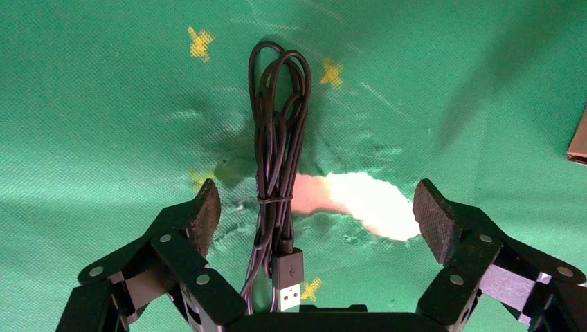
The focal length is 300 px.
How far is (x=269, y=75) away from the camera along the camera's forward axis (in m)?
0.14

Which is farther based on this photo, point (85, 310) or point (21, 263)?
point (21, 263)

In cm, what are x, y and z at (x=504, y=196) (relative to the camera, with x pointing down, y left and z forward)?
(1.7, -12.7, 18.2)

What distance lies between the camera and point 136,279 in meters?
0.09

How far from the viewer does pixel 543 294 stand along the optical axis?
8.8 centimetres

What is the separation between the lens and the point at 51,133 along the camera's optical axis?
0.14 meters

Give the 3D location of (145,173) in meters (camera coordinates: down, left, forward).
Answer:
(0.002, 0.075, 0.150)

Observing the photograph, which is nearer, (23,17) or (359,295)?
(23,17)

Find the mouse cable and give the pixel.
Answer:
(277, 159)

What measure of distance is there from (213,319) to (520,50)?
198 mm

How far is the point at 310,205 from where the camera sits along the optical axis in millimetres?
169

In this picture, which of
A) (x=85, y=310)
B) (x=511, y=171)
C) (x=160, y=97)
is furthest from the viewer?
(x=511, y=171)

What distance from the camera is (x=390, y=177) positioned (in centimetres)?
17.2

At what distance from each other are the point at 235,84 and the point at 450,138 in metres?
0.12

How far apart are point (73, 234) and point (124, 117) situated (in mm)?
66

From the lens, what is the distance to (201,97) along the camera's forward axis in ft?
0.48

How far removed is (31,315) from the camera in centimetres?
15.8
